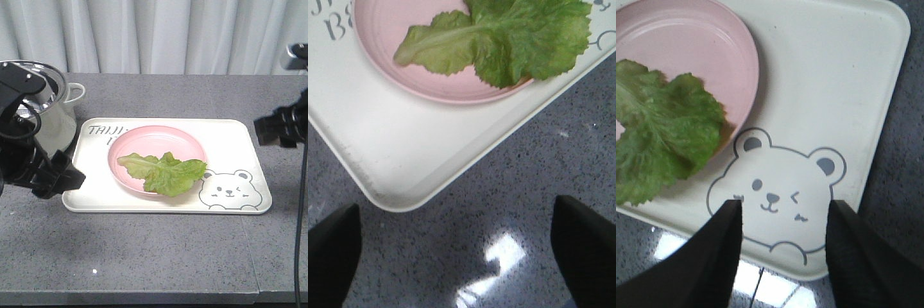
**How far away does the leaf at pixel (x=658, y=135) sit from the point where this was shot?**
0.273 metres

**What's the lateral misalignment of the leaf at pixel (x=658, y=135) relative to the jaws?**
0.108 metres left

